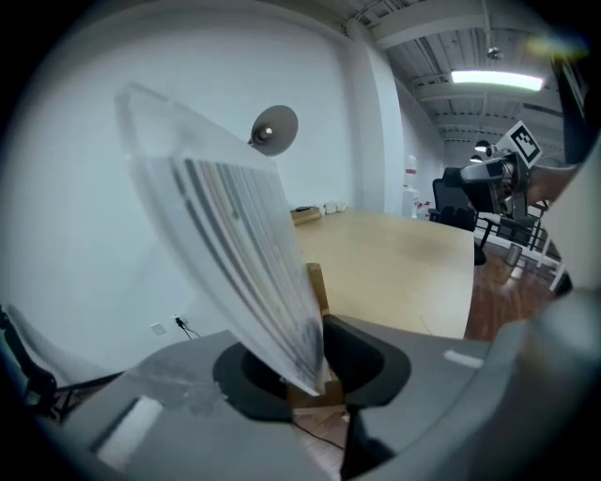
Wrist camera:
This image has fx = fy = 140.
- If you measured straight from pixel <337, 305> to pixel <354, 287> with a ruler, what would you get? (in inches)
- My estimate is 2.9 inches.
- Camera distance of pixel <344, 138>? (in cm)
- Depth: 103.5 centimetres.
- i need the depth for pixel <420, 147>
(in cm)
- It's about 203.6 centimetres away.
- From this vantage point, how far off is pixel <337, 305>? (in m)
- Roughly 0.308 metres from the viewpoint.
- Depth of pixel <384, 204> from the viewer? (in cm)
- 123.1 centimetres.
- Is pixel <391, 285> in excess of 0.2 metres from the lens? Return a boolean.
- True
